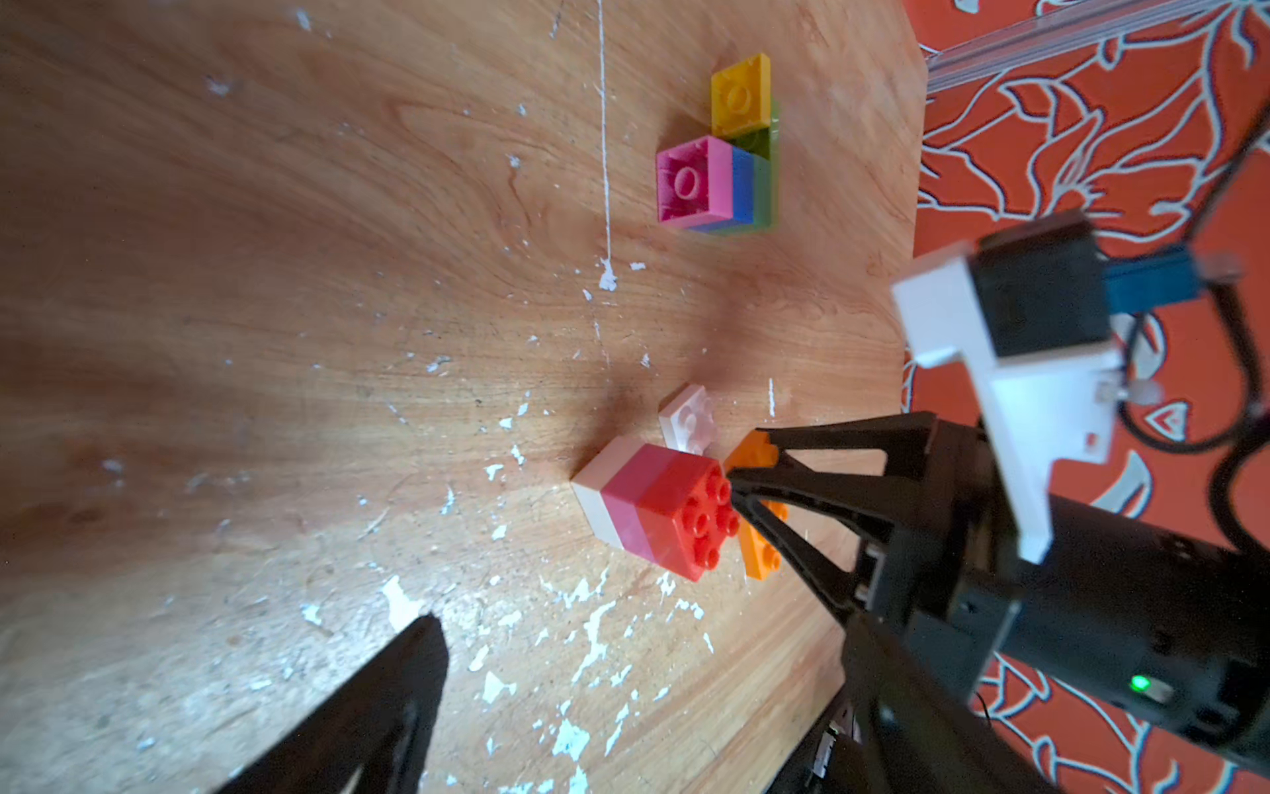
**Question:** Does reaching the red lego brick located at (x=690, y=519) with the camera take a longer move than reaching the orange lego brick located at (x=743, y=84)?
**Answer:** no

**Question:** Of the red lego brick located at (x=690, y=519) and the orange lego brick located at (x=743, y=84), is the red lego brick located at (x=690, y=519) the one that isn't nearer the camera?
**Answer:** no

